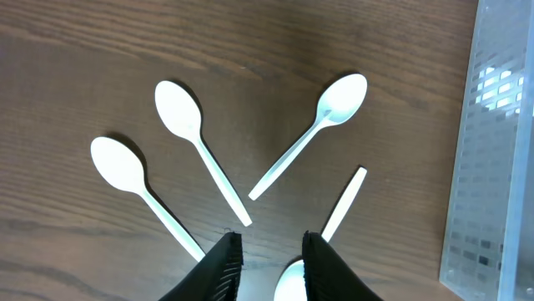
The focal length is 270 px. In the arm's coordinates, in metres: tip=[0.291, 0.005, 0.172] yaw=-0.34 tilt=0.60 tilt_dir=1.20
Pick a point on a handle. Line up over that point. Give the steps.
Handle: pixel (221, 180)
Going straight down, the gripper lands at: (264, 209)
Error right in the image: about -0.043 m
Error up in the image: about 0.029 m
Image right, in the arm's axes = (cos(yaw), sin(yaw)) = (cos(-0.34), sin(-0.34)) = (0.943, -0.333)
Image up, in the arm's axes = (-sin(yaw), cos(yaw)) = (0.333, 0.943)
Move = error right * image right + error up * image up = -0.043 * (0.943, -0.333) + 0.029 * (0.333, 0.943) = (-0.031, 0.042) m
Goal = tip + move = (0.291, 0.005) + (-0.031, 0.042) = (0.260, 0.047) m
Distance to move = sqrt((-0.031)^2 + 0.042^2) = 0.052 m
Lined up to begin with (within 0.02 m)? 0.052 >= 0.02, so no
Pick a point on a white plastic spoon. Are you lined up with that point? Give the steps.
White plastic spoon: pixel (342, 97)
Going straight down, the gripper lands at: (264, 209)
Error right in the image: about 0.079 m
Error up in the image: about 0.115 m
Image right, in the arm's axes = (cos(yaw), sin(yaw)) = (cos(-0.34), sin(-0.34)) = (0.943, -0.333)
Image up, in the arm's axes = (-sin(yaw), cos(yaw)) = (0.333, 0.943)
Move = error right * image right + error up * image up = 0.079 * (0.943, -0.333) + 0.115 * (0.333, 0.943) = (0.113, 0.082) m
Goal = tip + move = (0.291, 0.005) + (0.113, 0.082) = (0.404, 0.087) m
Distance to move = sqrt(0.113^2 + 0.082^2) = 0.140 m
Lined up (within 0.02 m)? 0.140 >= 0.02, so no
